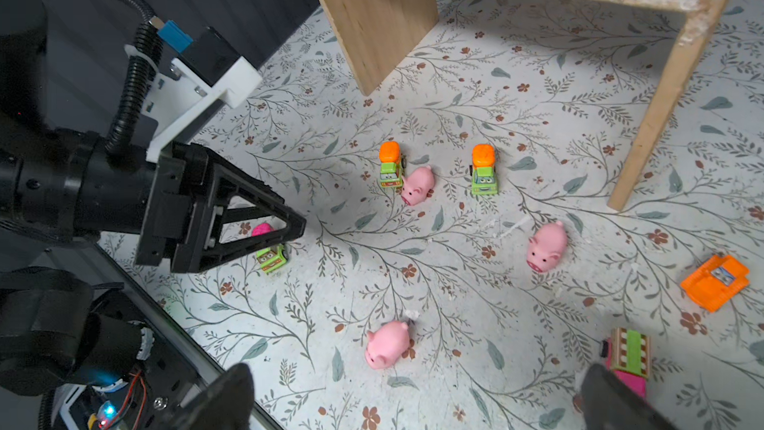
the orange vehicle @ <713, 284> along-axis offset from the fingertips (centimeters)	14.6
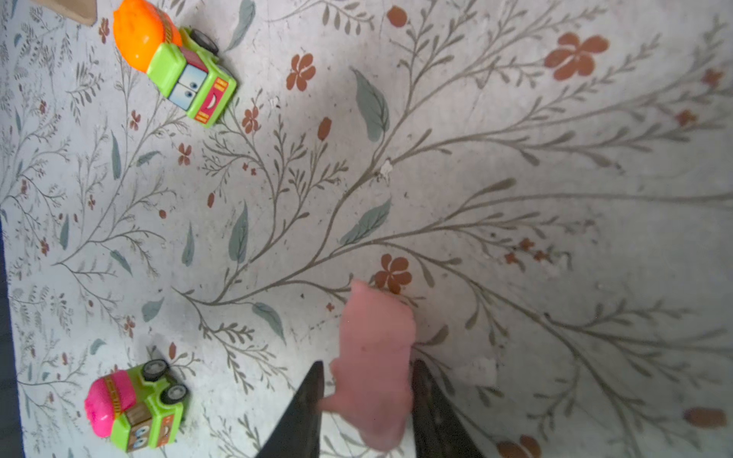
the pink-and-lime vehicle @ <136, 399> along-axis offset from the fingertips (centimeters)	3.2
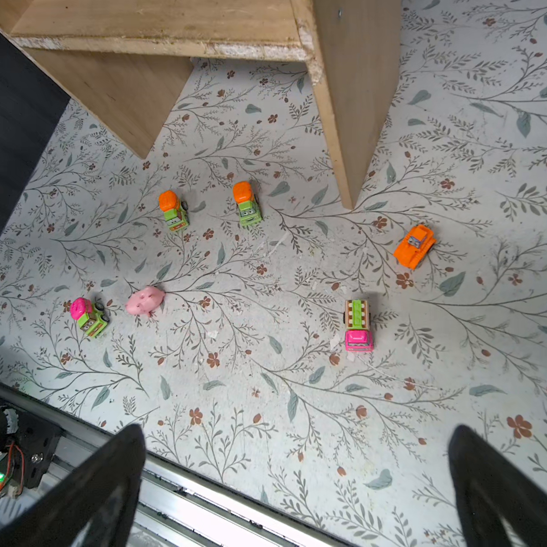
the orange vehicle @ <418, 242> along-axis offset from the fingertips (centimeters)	24.3
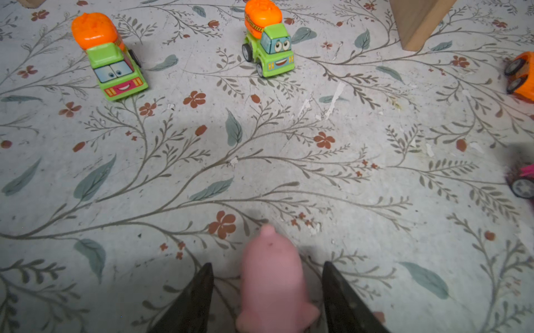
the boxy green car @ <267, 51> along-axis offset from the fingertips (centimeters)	10.1
